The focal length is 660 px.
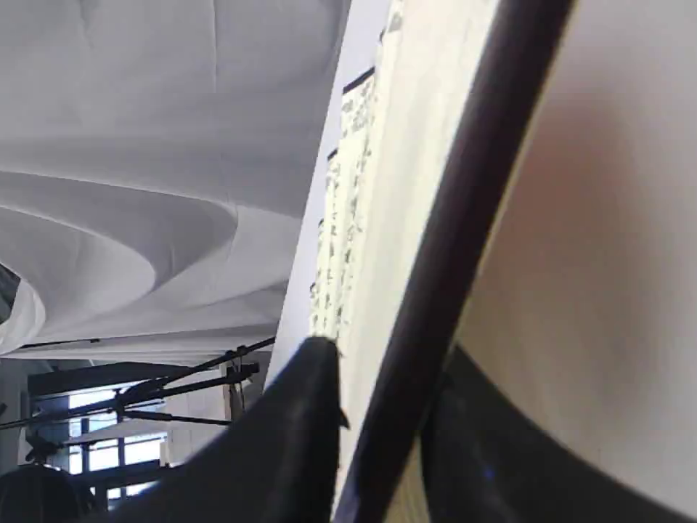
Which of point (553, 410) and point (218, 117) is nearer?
point (553, 410)

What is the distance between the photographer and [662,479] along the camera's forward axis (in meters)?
0.14

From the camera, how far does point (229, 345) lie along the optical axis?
305.4cm

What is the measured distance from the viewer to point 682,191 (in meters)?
0.12

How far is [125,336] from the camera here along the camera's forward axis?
280.1 centimetres

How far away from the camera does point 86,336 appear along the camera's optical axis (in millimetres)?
2708

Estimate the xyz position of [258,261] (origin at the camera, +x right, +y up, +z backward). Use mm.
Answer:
(-336, 2, -2473)

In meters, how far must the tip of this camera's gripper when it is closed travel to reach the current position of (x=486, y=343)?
0.10

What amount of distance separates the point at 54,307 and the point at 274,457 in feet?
8.30

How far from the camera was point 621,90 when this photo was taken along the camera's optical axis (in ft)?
0.44

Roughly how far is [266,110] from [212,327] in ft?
4.84

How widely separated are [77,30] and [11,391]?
610.4cm

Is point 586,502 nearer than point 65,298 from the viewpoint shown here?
Yes

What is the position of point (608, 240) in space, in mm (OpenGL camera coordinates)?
(58, 5, -146)

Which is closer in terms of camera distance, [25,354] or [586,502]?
[586,502]

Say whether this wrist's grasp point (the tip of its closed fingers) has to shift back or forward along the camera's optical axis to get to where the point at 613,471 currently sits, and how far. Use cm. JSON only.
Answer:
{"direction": "forward", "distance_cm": 3.5}

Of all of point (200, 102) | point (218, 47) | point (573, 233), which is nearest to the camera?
point (573, 233)

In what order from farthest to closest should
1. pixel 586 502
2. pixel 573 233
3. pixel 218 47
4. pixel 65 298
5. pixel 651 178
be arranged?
pixel 65 298 → pixel 218 47 → pixel 573 233 → pixel 651 178 → pixel 586 502

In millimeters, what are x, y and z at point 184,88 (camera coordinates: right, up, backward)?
(-381, 404, -1540)

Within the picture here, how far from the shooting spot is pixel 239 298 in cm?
273.2

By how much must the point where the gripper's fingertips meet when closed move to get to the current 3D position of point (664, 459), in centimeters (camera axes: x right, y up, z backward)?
(6.0, -1.8, -1.6)

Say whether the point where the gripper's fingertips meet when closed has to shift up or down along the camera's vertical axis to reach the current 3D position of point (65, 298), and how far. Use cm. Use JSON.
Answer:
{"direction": "down", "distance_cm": 10.2}

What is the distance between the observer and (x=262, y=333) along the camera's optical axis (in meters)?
3.09

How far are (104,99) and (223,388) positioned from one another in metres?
1.71

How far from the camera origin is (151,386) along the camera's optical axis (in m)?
2.62

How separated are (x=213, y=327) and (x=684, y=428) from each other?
2875mm

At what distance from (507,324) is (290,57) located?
1.35 metres
